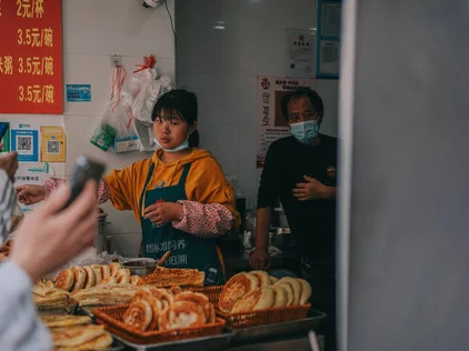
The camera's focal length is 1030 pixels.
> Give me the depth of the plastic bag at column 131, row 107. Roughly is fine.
4.6 meters
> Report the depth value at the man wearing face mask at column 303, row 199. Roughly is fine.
4.4 meters
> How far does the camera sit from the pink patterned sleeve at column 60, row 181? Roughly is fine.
4.0 meters
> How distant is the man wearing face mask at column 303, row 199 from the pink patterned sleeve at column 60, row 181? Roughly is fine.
1.0 meters
